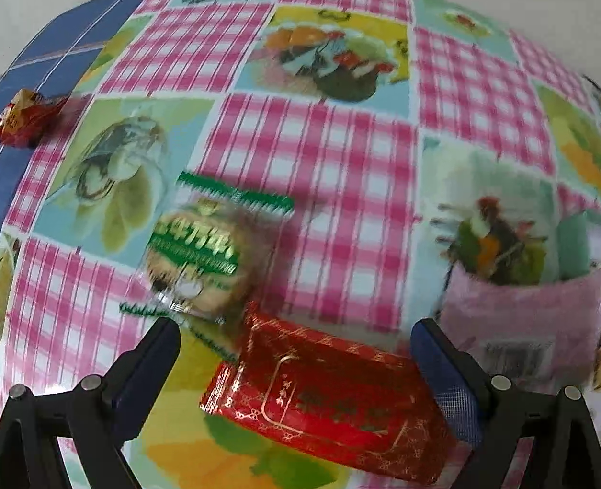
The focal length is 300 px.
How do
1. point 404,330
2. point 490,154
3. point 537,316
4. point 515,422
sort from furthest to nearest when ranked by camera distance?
point 490,154 → point 404,330 → point 537,316 → point 515,422

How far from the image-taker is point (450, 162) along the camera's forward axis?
15.6cm

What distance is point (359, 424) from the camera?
103mm

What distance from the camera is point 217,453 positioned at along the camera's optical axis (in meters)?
0.11

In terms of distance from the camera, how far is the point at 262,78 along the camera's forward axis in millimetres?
170

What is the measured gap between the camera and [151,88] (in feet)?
0.56

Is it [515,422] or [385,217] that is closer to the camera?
[515,422]

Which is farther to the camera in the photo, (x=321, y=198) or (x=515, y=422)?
(x=321, y=198)

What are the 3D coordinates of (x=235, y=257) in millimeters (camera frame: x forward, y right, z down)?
(118, -26, 5)

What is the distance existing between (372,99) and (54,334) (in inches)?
9.73

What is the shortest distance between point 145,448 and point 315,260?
13.6 cm

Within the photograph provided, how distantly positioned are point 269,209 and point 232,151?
4.7 centimetres

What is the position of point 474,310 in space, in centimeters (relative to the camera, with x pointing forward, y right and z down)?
(11.1, 7.6, 2.9)

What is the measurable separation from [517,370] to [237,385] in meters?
0.12

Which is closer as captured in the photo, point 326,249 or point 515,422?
point 515,422

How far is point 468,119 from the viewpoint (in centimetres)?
16.3

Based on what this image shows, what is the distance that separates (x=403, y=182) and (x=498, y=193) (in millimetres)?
67

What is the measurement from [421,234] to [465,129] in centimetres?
8.5

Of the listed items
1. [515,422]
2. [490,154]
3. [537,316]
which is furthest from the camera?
[490,154]

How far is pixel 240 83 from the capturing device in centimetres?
17.0

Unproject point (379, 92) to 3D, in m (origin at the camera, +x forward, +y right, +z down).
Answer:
(0.167, 0.052, -0.097)

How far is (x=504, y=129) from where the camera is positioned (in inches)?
6.39

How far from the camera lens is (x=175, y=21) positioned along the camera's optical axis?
0.650 ft
